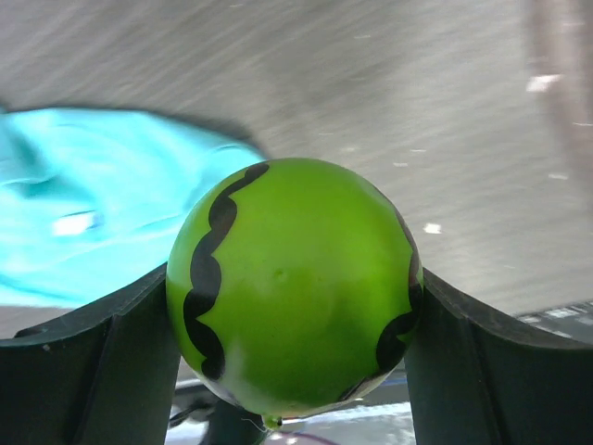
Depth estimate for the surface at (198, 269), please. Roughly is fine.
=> 4 inches
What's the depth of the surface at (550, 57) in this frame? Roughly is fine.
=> 7 inches
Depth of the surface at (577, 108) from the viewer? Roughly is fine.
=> 8 inches
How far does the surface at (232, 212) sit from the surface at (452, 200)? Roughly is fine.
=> 7 inches
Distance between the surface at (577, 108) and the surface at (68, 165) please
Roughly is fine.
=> 12 inches
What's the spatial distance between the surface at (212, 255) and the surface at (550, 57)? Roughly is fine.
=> 8 inches
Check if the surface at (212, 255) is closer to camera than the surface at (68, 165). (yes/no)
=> yes
